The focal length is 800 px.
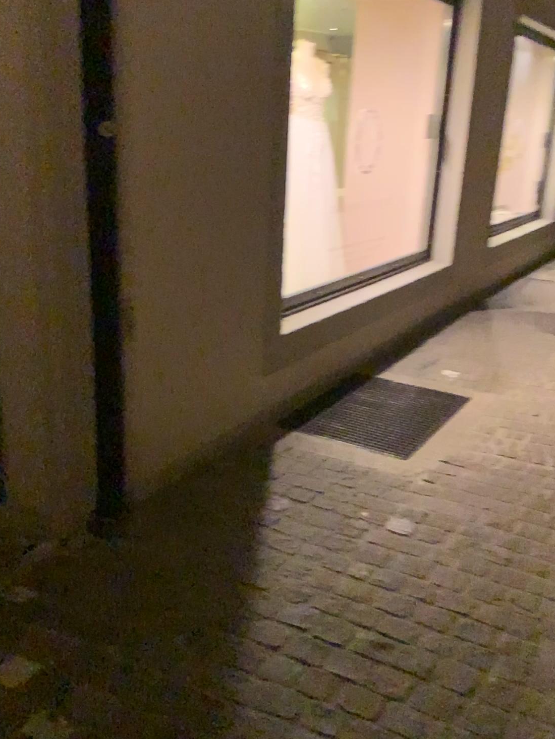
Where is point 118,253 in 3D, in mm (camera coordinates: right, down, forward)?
(-465, -342, 2382)

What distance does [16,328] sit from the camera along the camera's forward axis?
2.58 meters

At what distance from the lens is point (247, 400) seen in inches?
129

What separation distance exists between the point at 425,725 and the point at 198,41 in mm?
2090

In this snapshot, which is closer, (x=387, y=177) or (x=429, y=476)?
(x=429, y=476)

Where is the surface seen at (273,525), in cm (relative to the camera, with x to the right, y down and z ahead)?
(-1, 52, 270)

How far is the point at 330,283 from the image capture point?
13.4 ft

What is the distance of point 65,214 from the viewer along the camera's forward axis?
2.23m

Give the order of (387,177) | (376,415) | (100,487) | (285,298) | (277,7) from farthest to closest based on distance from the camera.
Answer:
(387,177)
(376,415)
(285,298)
(277,7)
(100,487)

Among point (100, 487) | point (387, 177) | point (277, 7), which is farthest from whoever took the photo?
point (387, 177)

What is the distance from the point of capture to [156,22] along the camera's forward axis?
2382mm

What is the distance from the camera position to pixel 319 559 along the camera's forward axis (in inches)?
98.9

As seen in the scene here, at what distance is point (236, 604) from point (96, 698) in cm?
50

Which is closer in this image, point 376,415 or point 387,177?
point 376,415

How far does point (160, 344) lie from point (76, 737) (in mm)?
1298

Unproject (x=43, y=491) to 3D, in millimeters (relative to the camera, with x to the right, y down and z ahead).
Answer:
(-748, 390, 2598)

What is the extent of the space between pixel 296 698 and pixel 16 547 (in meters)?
1.05

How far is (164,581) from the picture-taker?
2347 mm

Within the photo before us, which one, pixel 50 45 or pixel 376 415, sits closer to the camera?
pixel 50 45

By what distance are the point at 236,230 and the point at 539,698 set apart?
186cm

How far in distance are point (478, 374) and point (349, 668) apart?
2592 mm

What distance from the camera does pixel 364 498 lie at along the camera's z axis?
2923mm

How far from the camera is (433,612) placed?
227 cm
